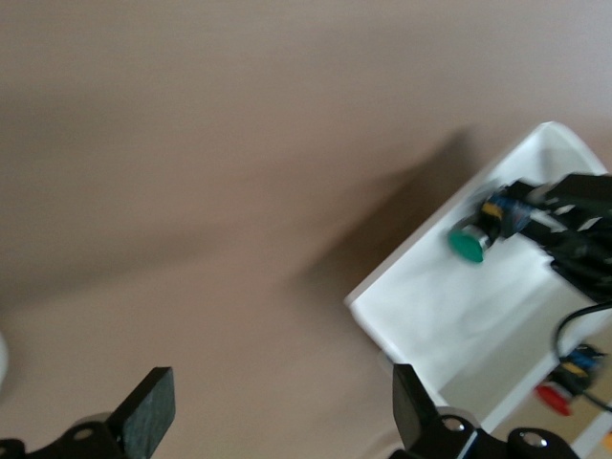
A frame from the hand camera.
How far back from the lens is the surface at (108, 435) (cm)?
~10.3cm
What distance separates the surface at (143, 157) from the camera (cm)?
~28.6cm
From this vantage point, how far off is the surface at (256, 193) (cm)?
~33.9cm
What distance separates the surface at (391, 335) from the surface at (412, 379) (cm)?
~26.8cm
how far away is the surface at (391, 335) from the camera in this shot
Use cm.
~39.1cm
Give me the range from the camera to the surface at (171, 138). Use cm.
~28.8cm
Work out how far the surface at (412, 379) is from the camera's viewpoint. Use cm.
~13.4cm
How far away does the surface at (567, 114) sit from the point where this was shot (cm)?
~46.7cm
